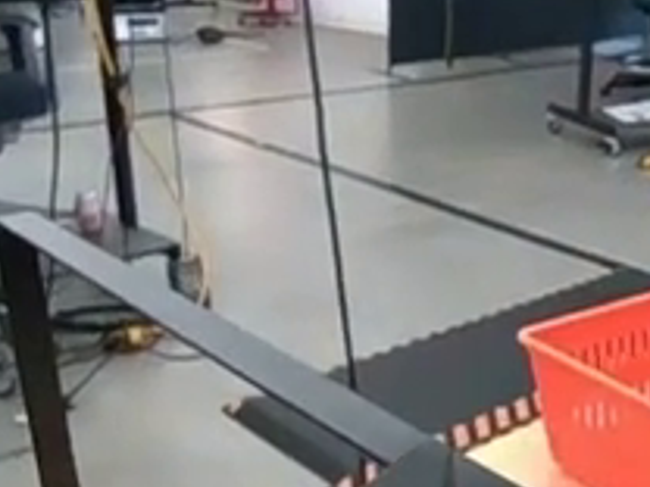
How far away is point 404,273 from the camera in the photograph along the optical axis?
2.984m

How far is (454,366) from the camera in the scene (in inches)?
93.64

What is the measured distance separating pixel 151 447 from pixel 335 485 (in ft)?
1.344

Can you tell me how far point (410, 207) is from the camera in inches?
141.38

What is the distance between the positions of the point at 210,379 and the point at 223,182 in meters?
1.557

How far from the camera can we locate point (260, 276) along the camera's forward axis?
299.2 cm

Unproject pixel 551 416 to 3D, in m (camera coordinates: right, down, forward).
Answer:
(0.092, 0.071, 0.400)

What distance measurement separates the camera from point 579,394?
379mm

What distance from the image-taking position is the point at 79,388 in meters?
2.392

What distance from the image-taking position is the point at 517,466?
402 mm

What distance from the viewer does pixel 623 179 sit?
375.2 centimetres

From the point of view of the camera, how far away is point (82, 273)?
0.843 ft

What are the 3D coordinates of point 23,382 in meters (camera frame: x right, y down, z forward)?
(-0.086, 0.041, 0.312)

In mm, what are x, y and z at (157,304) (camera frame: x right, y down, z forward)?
(-36, 14, 232)
